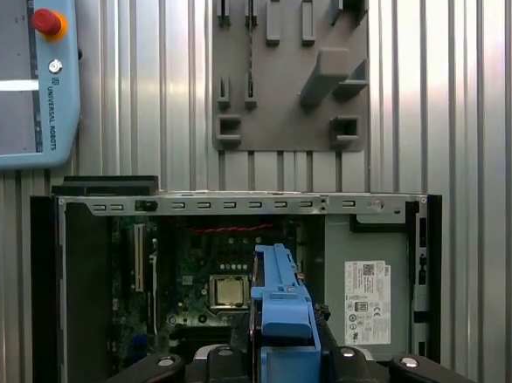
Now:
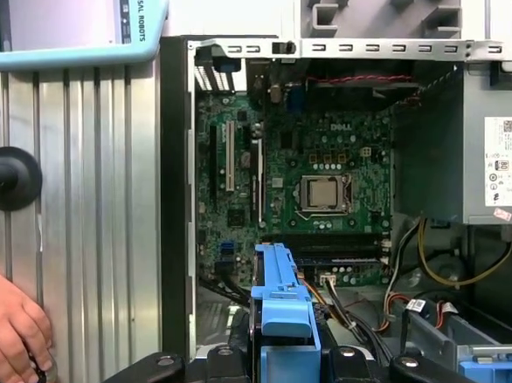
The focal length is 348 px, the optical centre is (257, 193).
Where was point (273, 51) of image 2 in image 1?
[136, 209]
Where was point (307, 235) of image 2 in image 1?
[218, 327]
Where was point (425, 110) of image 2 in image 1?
[312, 229]
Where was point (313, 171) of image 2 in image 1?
[220, 270]
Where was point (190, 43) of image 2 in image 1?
[60, 199]
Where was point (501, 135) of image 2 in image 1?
[360, 278]
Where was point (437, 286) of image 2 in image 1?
hidden
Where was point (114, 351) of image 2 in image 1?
out of view
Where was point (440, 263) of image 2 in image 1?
hidden
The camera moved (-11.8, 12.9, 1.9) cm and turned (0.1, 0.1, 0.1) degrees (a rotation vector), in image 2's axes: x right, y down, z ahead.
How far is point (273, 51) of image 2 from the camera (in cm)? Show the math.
In image 1: (136, 209)
Lens distortion: small
Corrected for the turn = (136, 209) rotated by (-0.1, -0.1, -0.1) degrees = (135, 210)
Parallax in y = 210 - 51 = 159 px
Pixels from centre = 210 - 193 = 17 px
Depth = (focal length · move down - pixels from centre · move ahead) / parallax = (348 · 12.9 - 17 · 1.9) / 159 = (4489.2 - 32.3) / 159 = 4456.9 / 159 = 28.0 cm
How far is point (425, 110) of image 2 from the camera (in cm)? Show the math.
In image 1: (312, 229)
Lens distortion: small
Corrected for the turn = (312, 229) rotated by (-0.1, -0.1, -0.1) degrees = (311, 230)
Parallax in y = 230 - 110 = 120 px
Pixels from centre = 230 - 193 = 37 px
Depth = (focal length · move down - pixels from centre · move ahead) / parallax = (348 · 12.9 - 37 · 1.9) / 120 = (4489.2 - 70.3) / 120 = 4418.9 / 120 = 36.8 cm
